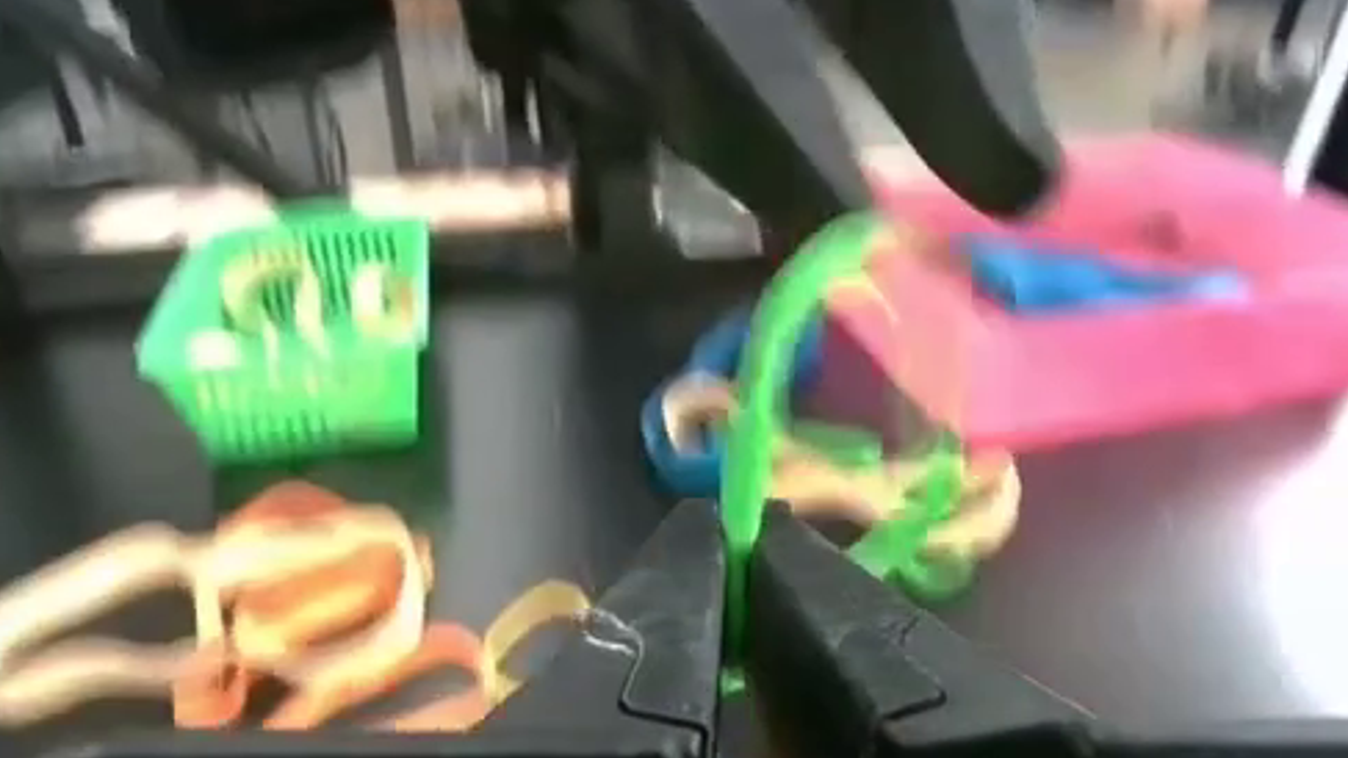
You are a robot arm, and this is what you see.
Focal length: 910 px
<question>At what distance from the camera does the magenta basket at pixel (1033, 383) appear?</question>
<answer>Estimated at 37.9 cm.</answer>
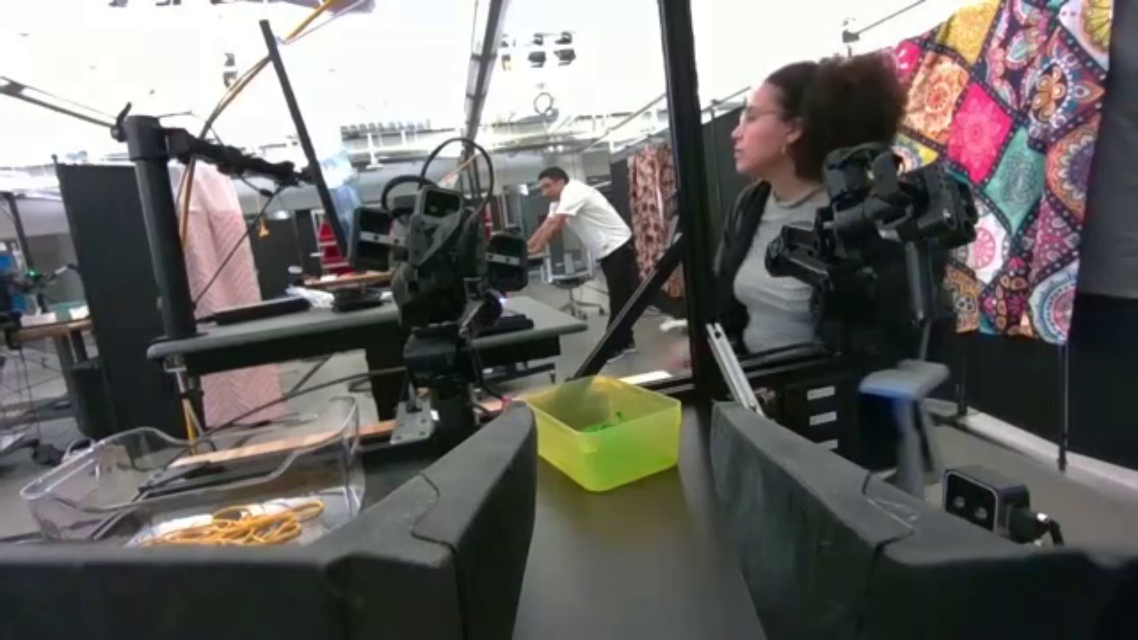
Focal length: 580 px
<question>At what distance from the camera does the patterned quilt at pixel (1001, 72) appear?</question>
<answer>Estimated at 209.6 cm.</answer>
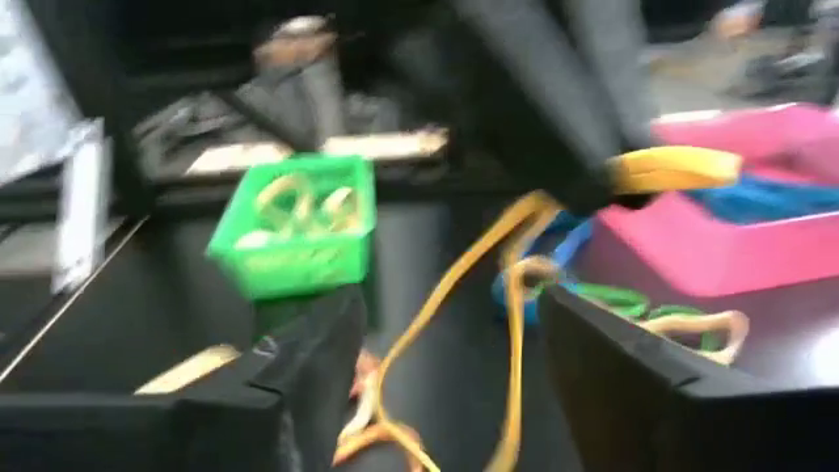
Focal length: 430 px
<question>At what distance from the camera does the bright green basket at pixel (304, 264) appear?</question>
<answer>Estimated at 31.9 cm.</answer>
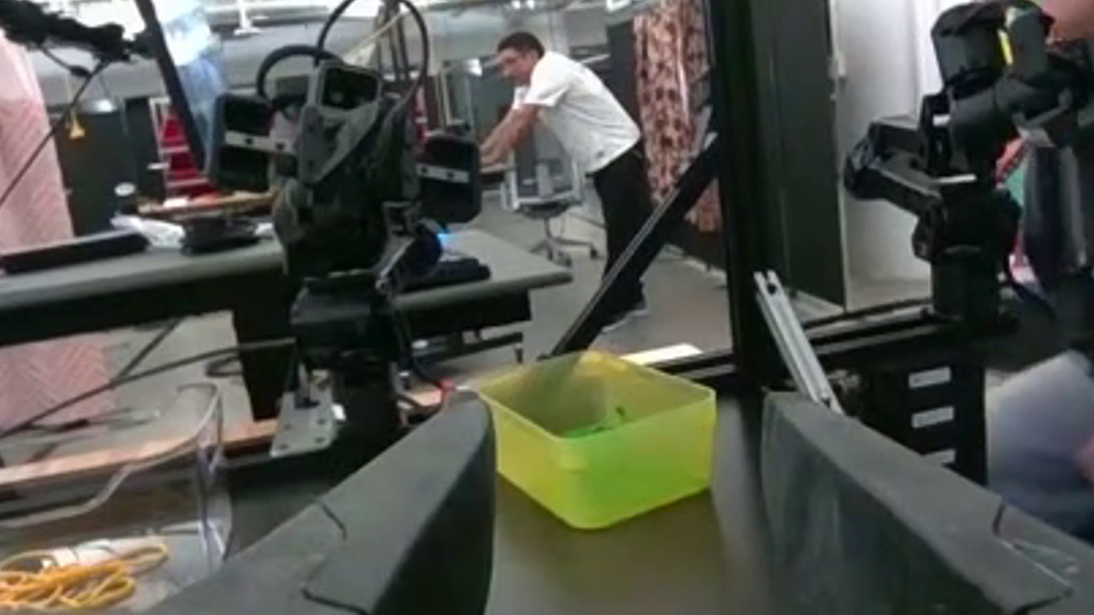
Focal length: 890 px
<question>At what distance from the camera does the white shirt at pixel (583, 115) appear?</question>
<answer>Estimated at 452.5 cm.</answer>
